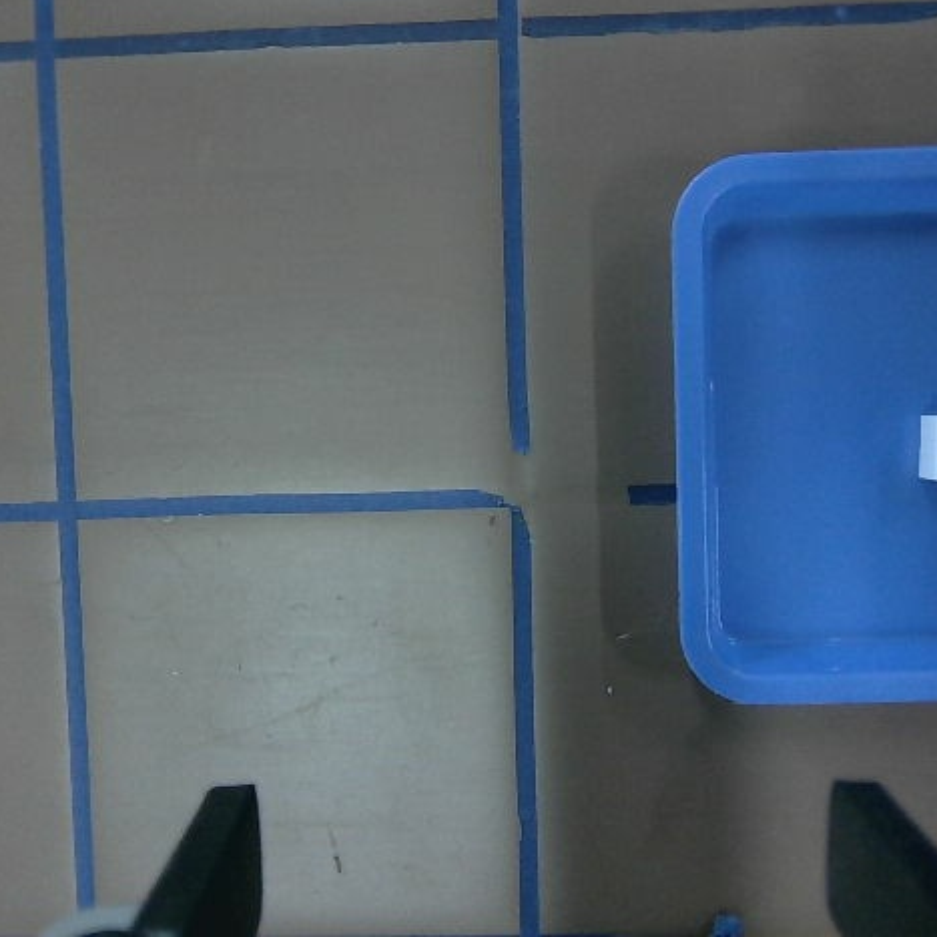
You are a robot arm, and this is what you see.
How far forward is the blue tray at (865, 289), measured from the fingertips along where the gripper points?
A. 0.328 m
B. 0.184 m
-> A
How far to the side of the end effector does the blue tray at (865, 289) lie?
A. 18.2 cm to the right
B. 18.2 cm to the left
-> A
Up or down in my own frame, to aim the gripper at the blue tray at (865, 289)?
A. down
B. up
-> B
